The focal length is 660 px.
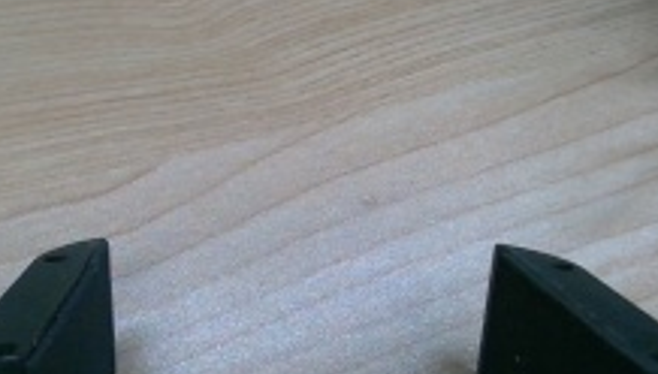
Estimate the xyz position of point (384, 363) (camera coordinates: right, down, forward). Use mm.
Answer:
(9, 30, 112)

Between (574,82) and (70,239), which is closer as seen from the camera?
(70,239)

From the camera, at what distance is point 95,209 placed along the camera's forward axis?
0.397 feet

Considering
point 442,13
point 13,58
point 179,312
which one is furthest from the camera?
point 442,13

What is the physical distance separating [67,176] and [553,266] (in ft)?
0.291

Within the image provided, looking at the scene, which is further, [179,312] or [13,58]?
[13,58]

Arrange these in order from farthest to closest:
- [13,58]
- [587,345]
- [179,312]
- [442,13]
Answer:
[442,13]
[13,58]
[179,312]
[587,345]

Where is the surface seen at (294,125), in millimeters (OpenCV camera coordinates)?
(-8, -13, 139)

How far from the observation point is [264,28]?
0.506 feet

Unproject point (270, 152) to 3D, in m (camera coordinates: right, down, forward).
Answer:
(-0.012, -0.007, 0.134)

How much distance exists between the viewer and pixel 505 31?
16.3cm

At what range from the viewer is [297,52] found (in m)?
0.151

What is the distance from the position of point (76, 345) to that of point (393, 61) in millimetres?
101

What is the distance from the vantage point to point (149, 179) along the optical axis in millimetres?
127

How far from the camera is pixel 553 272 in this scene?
0.278ft

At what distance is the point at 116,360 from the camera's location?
105 millimetres

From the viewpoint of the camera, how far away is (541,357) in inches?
3.20

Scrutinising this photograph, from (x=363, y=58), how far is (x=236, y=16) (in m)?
0.031

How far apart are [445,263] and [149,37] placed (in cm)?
8.2

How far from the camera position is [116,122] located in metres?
0.134

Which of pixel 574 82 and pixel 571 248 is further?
pixel 574 82

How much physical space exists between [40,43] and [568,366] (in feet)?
0.409

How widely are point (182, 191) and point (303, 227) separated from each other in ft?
0.081
